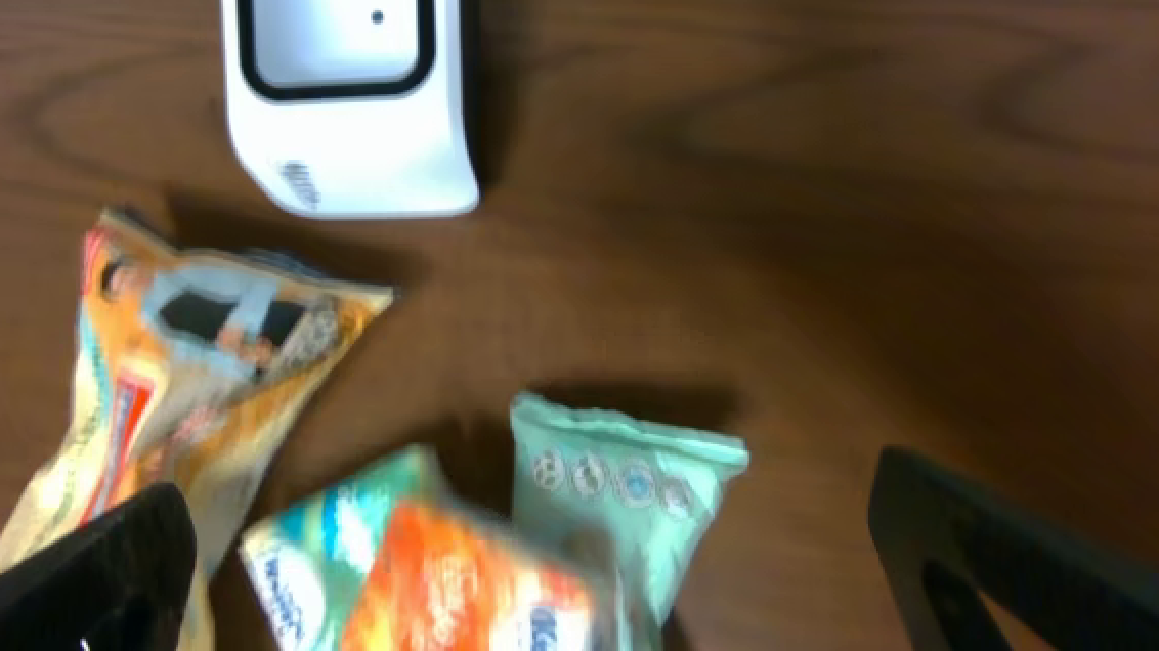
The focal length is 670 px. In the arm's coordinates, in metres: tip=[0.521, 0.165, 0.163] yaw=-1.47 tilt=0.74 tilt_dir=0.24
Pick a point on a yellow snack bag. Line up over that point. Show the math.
Yellow snack bag: pixel (216, 330)
Going straight down, the gripper lands at: (565, 507)
Error right in the picture ≈ -0.113 m
Error up in the picture ≈ 0.055 m
Picture right, in the arm's axes = (cos(yaw), sin(yaw)) = (cos(-1.47), sin(-1.47)) = (0.101, -0.995)
Picture up, in the arm's axes = (-sin(yaw), cos(yaw)) = (0.995, 0.101)
Move = error right * picture right + error up * picture up = -0.113 * (0.101, -0.995) + 0.055 * (0.995, 0.101) = (0.043, 0.118) m
Target = tip + move = (0.521, 0.165) + (0.043, 0.118) = (0.564, 0.283) m
Distance to move = sqrt(0.043^2 + 0.118^2) = 0.126 m
Lined up before the move (within 0.02 m)? 0.126 >= 0.02, so no
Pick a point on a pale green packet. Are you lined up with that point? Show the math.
Pale green packet: pixel (310, 545)
Going straight down, the gripper lands at: (565, 507)
Error right in the picture ≈ -0.089 m
Error up in the picture ≈ -0.014 m
Picture right, in the arm's axes = (cos(yaw), sin(yaw)) = (cos(-1.47), sin(-1.47)) = (0.101, -0.995)
Picture up, in the arm's axes = (-sin(yaw), cos(yaw)) = (0.995, 0.101)
Move = error right * picture right + error up * picture up = -0.089 * (0.101, -0.995) + (-0.014) * (0.995, 0.101) = (-0.023, 0.087) m
Target = tip + move = (0.521, 0.165) + (-0.023, 0.087) = (0.498, 0.252) m
Distance to move = sqrt((-0.023)^2 + 0.087^2) = 0.090 m
Lined up (within 0.02 m)? 0.090 >= 0.02, so no
